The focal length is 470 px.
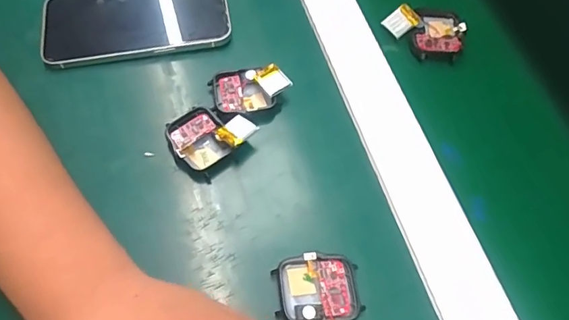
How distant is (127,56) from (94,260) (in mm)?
169

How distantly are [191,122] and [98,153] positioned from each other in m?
0.069

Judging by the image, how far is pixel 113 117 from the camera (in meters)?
0.328

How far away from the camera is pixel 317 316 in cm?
27.0

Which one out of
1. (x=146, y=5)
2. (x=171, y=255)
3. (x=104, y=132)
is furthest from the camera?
(x=146, y=5)

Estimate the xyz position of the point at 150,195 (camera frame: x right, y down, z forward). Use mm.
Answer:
(-88, 24, 300)

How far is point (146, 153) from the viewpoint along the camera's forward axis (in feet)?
1.017

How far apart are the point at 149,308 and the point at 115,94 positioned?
0.582 ft

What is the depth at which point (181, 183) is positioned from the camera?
30.4 cm

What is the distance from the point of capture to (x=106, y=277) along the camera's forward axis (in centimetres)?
22.9

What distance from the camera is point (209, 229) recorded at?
0.293 m

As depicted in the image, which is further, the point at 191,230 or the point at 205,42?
the point at 205,42

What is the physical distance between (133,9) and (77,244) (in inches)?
7.97

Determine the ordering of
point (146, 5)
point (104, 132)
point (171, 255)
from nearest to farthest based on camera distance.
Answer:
point (171, 255), point (104, 132), point (146, 5)

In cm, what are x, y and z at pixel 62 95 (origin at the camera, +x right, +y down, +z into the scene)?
(-16.7, -4.8, 33.1)

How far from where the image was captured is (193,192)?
302 millimetres

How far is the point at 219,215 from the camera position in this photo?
29.7 centimetres

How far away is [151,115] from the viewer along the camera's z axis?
0.325 m

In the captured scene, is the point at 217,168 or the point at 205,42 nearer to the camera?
the point at 217,168

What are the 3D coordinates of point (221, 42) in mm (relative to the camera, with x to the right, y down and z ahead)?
(-49, -89, 350)

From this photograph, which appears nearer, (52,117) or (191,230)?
(191,230)

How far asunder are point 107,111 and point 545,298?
0.970 meters

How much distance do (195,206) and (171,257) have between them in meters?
0.035
